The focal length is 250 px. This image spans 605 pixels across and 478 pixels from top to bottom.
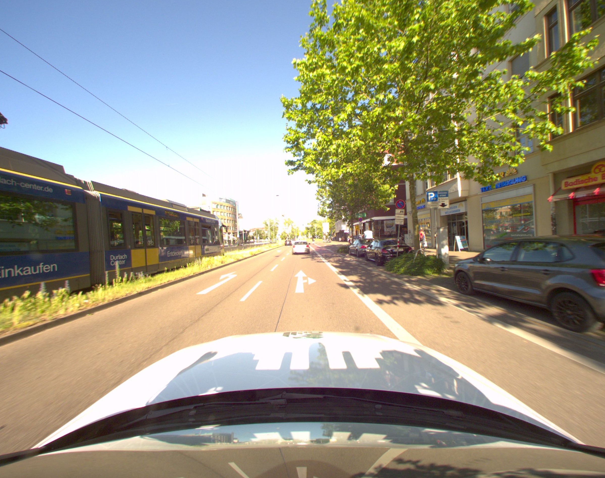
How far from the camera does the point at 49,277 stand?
5522mm

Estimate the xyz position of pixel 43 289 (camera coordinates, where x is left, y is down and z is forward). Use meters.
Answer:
(5.69, 1.10, 5.32)

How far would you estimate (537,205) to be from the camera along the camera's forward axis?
11919 millimetres

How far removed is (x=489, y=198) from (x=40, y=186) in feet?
64.3

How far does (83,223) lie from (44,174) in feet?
4.50

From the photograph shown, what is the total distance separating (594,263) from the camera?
3613 millimetres

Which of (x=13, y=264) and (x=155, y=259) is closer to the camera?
(x=13, y=264)

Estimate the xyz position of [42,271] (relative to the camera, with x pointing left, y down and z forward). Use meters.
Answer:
(5.80, 0.71, 5.39)

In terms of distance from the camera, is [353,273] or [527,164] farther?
[527,164]

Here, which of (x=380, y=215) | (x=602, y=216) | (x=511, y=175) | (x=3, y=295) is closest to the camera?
(x=3, y=295)

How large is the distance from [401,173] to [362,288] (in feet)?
13.0

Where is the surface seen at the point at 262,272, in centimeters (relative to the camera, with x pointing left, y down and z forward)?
(185, 152, 1131)

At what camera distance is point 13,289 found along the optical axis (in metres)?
4.85

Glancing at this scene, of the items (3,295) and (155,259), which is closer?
(3,295)

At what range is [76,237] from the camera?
6.32 m

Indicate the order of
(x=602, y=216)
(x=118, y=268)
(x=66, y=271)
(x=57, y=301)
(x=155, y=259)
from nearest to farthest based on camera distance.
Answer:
(x=57, y=301) < (x=66, y=271) < (x=118, y=268) < (x=155, y=259) < (x=602, y=216)

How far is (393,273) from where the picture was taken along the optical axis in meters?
10.5

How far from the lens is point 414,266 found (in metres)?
9.91

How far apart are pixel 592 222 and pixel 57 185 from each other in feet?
62.4

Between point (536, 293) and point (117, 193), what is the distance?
11227 mm

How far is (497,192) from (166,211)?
17.6 m

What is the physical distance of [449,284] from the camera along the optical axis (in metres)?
7.49

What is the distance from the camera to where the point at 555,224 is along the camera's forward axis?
11.0 meters
